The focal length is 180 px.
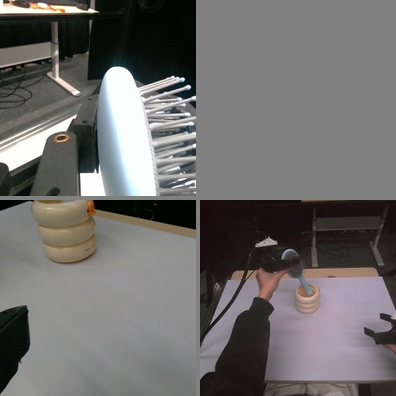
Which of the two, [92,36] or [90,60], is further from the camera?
[90,60]

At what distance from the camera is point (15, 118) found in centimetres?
139.0

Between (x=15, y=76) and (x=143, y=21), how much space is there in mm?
1318

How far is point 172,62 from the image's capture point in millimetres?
1212

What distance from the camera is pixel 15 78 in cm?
180.3

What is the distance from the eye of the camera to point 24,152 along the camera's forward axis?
1.266ft

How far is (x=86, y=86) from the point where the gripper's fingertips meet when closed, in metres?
1.719

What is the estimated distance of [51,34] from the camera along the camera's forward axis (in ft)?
5.236

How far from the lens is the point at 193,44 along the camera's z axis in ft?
3.541

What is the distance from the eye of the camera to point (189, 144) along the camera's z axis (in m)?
0.076

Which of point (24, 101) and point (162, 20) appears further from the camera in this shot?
point (24, 101)

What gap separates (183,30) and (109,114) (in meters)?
1.246

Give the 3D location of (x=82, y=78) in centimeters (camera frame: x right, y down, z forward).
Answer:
(-16.2, -20.5, 193.0)

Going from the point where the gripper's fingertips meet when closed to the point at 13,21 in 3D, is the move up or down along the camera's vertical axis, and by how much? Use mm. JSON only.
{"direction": "up", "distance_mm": 360}

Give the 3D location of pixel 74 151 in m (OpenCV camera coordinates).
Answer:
(-0.009, 0.020, 0.068)

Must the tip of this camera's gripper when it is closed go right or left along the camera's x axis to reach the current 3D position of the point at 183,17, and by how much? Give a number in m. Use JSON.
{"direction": "right", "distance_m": 0.523}

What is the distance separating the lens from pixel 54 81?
6.036 feet

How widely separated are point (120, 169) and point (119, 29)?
4.651 feet

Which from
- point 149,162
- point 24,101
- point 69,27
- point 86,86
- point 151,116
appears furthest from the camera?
point 69,27

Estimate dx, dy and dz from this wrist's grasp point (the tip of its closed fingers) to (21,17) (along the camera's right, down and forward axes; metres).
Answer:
(-0.379, -0.387, 0.768)

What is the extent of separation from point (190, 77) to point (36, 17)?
100.6 centimetres

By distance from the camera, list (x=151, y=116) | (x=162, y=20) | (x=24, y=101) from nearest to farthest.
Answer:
(x=151, y=116) < (x=162, y=20) < (x=24, y=101)

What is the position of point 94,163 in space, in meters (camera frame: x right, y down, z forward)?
(-0.001, 0.031, 0.084)

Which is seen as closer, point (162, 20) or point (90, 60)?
point (162, 20)

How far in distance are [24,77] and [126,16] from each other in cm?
115.2

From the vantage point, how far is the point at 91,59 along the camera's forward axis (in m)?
1.595

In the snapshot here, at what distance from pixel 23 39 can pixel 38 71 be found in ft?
1.587
